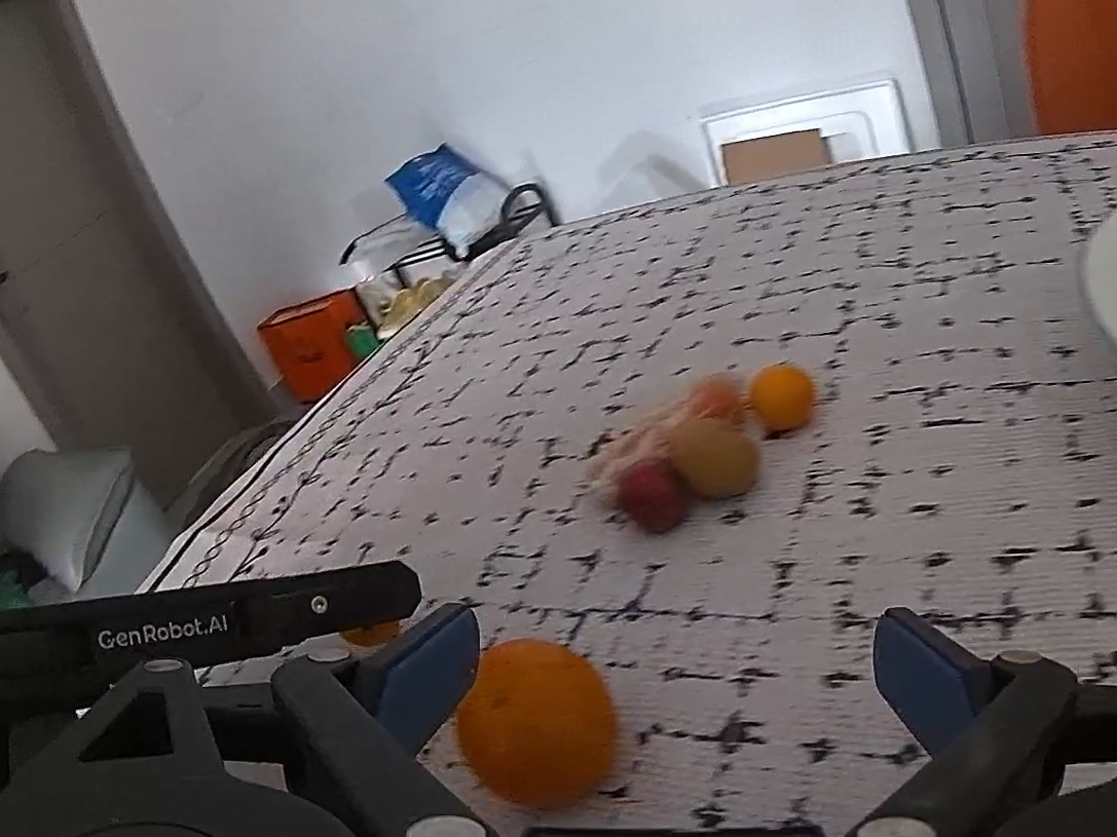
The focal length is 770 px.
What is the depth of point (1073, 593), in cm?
17.4
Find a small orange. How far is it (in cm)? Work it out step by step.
Pixel: (783, 397)
Endpoints: (762, 370), (804, 426)
Apparent size = √((804 − 762)² + (426 − 370)²) = 70 px
Physical size ≈ 2.5 cm
Distance from the camera = focal length × physical size ÷ apparent size = 770 × 2.5 ÷ 70 = 27.5 cm
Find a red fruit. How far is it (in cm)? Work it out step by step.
Pixel: (653, 497)
Endpoints: (626, 469), (681, 524)
Apparent size = √((681 − 626)² + (524 − 469)²) = 78 px
Physical size ≈ 2.5 cm
Distance from the camera = focal length × physical size ÷ apparent size = 770 × 2.5 ÷ 78 = 24.7 cm
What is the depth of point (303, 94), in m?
1.940
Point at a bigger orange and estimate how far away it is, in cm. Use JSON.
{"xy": [536, 721], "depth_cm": 16.3}
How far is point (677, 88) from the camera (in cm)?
167.3
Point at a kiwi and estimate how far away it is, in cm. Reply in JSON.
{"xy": [716, 459], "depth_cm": 24.5}
